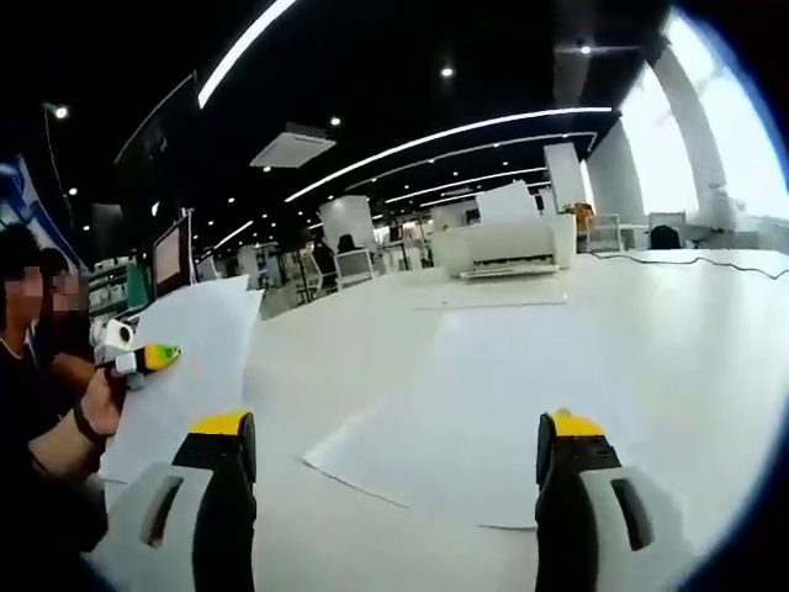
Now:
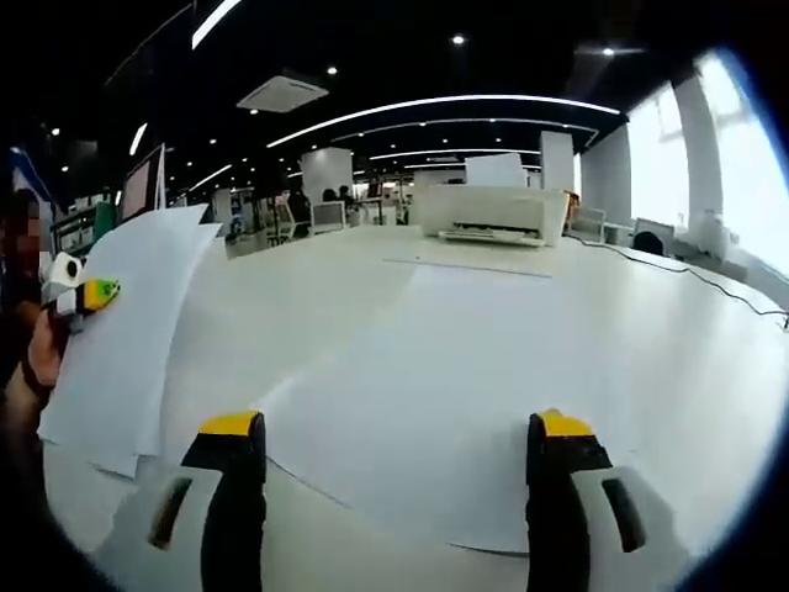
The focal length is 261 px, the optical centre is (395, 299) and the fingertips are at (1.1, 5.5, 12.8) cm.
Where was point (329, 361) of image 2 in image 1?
[381, 405]
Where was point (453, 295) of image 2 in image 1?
[478, 334]
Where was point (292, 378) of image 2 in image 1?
[352, 420]
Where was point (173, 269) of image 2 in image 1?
[230, 333]
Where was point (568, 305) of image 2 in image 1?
[581, 326]
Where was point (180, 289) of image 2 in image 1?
[240, 350]
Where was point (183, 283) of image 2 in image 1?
[241, 345]
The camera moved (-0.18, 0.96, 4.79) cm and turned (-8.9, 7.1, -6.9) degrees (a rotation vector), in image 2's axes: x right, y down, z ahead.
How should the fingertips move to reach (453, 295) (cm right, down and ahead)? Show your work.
In image 1: (478, 334)
Lens distortion: too large to triangulate
Depth ≈ 29.3 cm
Right of the camera = (x − centre x) × depth ÷ focal length = (453 − 395) × 29.3 ÷ 261 = 6.5 cm
Down from the camera = (y − centre y) × depth ÷ focal length = (295 − 299) × 29.3 ÷ 261 = -0.4 cm
Offset = (right, down, depth) − fingertips = (6.5, -0.4, 29.3) − (1.1, 5.5, 12.8) = (5.4, -5.9, 16.5) cm
If I closed now, would that point be between the fingertips? no
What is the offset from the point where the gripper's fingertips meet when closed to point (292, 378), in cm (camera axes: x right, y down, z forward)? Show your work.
In image 1: (352, 420)
Lens distortion: too large to triangulate
Depth ≈ 16.4 cm
Right of the camera ≈ -7.1 cm
Down from the camera ≈ 5.4 cm
Offset = (right, down, depth) − fingertips = (-7.1, 5.4, 16.4) − (1.1, 5.5, 12.8) = (-8.2, -0.1, 3.6) cm
If I closed now, would that point be between the fingertips? no
